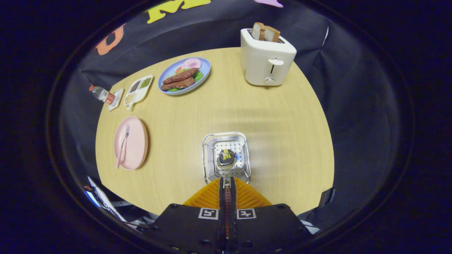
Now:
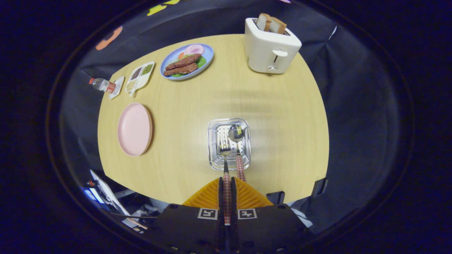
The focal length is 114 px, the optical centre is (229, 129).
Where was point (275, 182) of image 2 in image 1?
[279, 196]
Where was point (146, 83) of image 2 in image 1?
[144, 97]
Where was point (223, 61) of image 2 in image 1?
[220, 75]
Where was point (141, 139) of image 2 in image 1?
[136, 153]
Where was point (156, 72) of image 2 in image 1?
[154, 86]
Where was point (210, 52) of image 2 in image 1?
[207, 66]
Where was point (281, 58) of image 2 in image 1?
[278, 68]
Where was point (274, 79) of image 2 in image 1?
[272, 92]
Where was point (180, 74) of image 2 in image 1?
[177, 88]
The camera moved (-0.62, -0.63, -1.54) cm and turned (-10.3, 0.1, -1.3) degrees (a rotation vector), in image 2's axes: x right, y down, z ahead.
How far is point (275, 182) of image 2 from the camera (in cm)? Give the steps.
Same point in image 1: (279, 196)
Lens distortion: too large to triangulate
Estimated depth ≈ 27.5 cm
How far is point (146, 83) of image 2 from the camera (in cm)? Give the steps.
Same point in image 1: (144, 97)
Lens distortion: too large to triangulate
Estimated depth ≈ 33.4 cm
